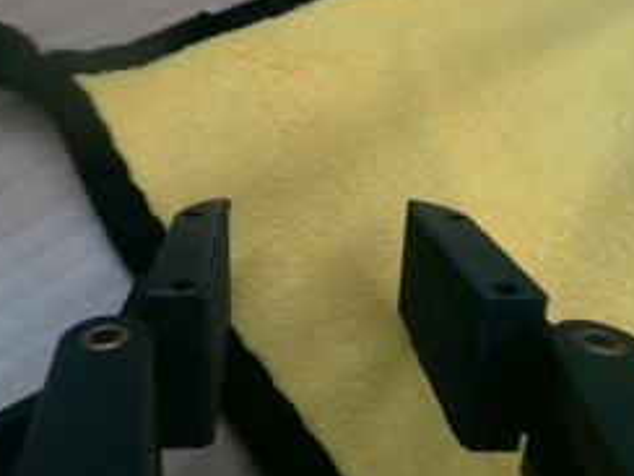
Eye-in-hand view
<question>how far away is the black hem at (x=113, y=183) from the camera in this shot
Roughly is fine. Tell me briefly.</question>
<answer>Looks like 12cm.</answer>
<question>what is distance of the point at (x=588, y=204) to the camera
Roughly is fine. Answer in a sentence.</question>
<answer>It's about 14cm away.</answer>
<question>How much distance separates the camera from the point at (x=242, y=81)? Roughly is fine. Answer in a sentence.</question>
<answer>It's about 13cm away.</answer>
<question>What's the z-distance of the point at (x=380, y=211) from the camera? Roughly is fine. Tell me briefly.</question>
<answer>Somewhere near 12cm.</answer>
